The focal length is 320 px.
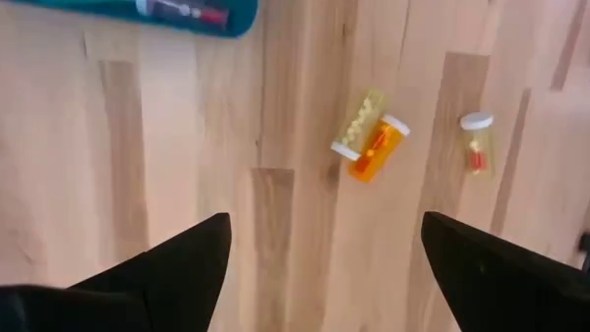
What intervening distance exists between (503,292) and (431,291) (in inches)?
12.87

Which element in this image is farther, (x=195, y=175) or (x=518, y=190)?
(x=518, y=190)

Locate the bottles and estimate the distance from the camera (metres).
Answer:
[371,147], 0.284 metres

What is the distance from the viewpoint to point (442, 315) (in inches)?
14.40

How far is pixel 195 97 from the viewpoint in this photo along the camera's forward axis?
0.267m

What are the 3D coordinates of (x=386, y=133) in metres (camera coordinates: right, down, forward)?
(0.081, -0.029, 0.278)

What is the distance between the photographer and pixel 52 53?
245 mm

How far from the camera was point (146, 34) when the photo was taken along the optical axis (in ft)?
0.821

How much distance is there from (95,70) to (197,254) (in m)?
0.238

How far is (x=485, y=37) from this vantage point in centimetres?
28.8

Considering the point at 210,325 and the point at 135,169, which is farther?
the point at 210,325

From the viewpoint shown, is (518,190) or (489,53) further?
(518,190)

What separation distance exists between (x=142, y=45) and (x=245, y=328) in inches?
11.28

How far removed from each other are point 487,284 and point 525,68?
1.025 ft

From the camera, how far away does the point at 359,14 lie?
0.879ft

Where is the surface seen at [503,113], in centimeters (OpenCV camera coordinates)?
(20.7, -5.2, 31.0)

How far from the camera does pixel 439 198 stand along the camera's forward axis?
325 mm

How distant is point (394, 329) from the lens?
361mm
